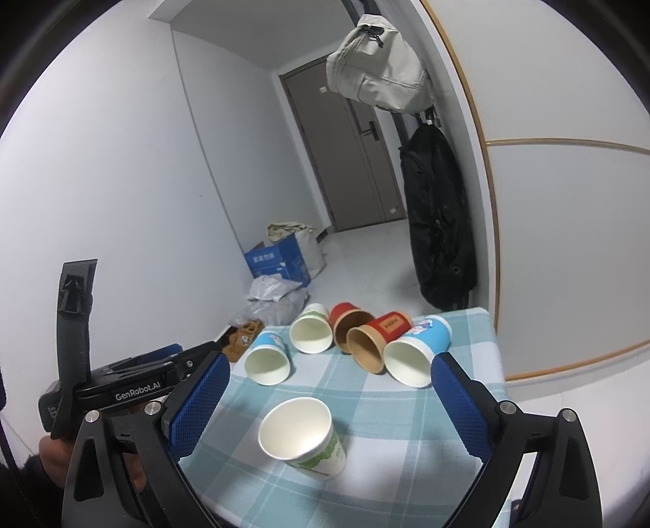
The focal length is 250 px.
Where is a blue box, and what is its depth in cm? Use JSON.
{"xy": [283, 257], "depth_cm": 155.8}
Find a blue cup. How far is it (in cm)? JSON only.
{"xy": [409, 354], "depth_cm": 29.5}
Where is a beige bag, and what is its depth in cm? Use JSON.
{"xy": [373, 68], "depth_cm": 37.7}
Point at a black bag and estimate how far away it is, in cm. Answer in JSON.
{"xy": [434, 189], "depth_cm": 48.9}
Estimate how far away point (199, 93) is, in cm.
124.1
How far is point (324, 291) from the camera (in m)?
1.63
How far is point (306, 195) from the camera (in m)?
2.58
